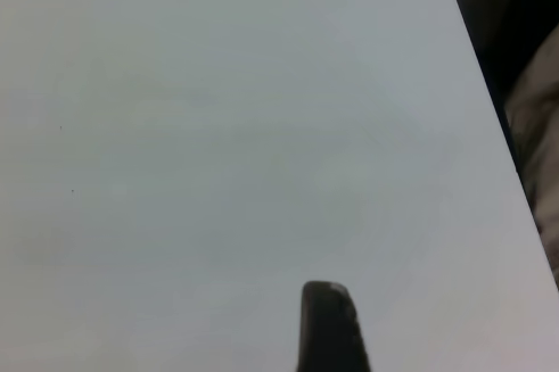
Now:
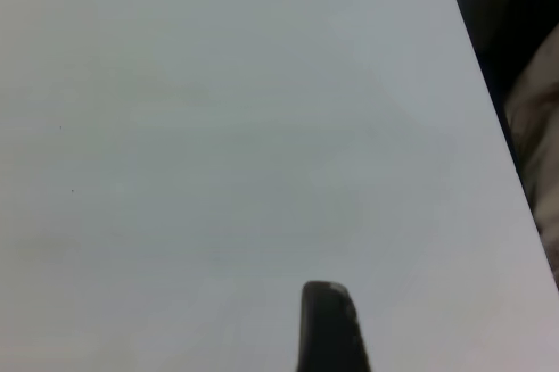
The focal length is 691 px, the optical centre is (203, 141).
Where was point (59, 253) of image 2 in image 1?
[59, 252]
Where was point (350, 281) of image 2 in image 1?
[349, 280]
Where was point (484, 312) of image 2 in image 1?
[484, 311]
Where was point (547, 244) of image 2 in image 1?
[546, 242]
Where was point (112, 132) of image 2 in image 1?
[111, 132]
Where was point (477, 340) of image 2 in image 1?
[477, 340]
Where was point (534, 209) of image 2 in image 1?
[534, 209]
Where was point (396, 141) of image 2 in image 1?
[396, 141]
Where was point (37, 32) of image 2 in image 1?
[36, 32]
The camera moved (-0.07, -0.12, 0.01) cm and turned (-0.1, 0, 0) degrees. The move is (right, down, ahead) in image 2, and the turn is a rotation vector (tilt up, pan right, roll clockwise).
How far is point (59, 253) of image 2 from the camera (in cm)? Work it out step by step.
Match in image 1: (59, 252)
Lens distortion: small
With the camera's turn undone = (59, 252) rotated by (0.1, 0, 0) degrees = (59, 251)
Parallax in y = 251 - 253 = -2 px, too small to triangulate
Depth ≈ 49.5 cm
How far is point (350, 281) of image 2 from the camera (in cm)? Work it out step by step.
Match in image 1: (349, 280)
Lens distortion: small
With the camera's turn undone = (349, 280) rotated by (0.1, 0, 0) degrees = (349, 279)
Parallax in y = 279 - 281 = -2 px, too small to triangulate
Depth ≈ 48.1 cm
